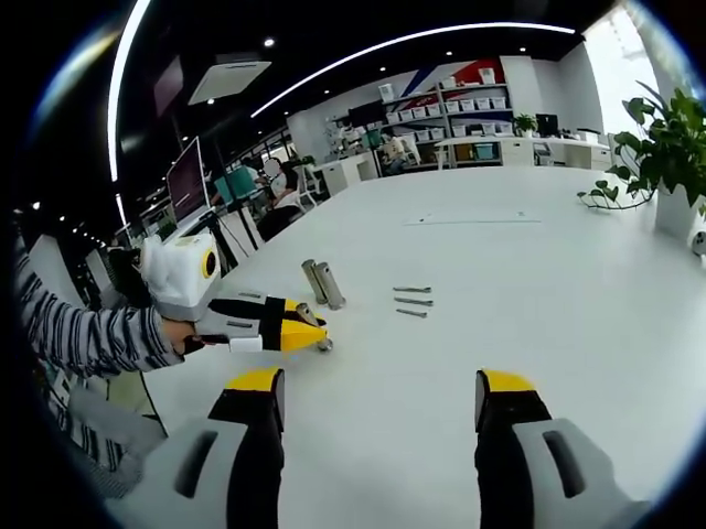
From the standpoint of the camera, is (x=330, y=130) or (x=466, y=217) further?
(x=330, y=130)

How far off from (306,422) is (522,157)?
2.862m

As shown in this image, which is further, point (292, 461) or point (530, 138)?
point (530, 138)

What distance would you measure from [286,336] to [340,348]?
0.072 meters

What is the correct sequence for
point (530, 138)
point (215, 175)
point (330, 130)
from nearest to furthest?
point (215, 175) < point (530, 138) < point (330, 130)

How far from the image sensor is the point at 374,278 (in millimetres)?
353

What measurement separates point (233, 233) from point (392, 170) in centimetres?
296.9

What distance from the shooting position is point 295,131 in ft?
16.584

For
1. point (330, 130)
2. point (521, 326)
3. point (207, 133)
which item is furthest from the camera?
point (330, 130)

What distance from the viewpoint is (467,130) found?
3.917 metres

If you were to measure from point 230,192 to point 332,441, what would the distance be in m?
1.876

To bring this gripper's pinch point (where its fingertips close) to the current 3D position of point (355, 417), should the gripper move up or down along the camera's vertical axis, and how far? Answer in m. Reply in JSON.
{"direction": "down", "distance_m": 0.066}

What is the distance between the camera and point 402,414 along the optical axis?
166 millimetres

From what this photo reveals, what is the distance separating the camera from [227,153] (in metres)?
1.468

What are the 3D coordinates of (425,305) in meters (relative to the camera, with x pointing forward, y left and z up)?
(0.271, -0.069, -0.043)

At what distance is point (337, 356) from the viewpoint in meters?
0.240

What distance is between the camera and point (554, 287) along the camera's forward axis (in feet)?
0.729

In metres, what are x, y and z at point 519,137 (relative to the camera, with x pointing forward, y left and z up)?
(2.232, -2.000, 1.751)

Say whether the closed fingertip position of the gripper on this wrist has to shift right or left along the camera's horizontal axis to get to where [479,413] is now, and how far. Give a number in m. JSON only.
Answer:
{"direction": "right", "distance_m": 0.062}

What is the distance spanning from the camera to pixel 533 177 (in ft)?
1.960

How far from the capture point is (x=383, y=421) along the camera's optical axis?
16.4 cm

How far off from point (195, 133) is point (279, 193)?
2.653m

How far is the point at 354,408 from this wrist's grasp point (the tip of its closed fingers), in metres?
0.084

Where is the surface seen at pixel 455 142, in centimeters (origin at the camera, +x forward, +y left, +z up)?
(267.7, -118.8, 172.4)

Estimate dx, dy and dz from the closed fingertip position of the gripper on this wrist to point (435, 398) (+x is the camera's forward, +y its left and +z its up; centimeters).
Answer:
(4.5, -5.3, -4.7)

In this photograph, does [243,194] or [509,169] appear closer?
[509,169]

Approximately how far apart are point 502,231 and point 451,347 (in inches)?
10.40
